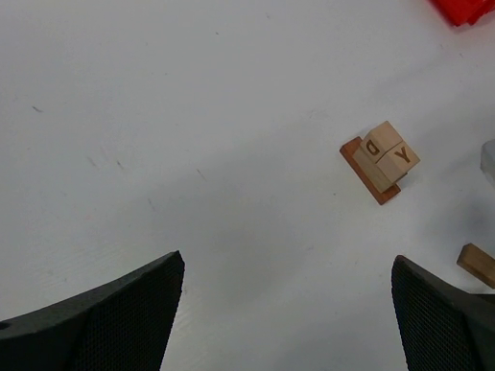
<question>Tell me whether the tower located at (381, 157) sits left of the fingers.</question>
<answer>no</answer>
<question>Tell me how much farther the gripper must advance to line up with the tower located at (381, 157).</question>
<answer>241 millimeters</answer>
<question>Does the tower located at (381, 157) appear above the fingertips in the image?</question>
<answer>yes</answer>
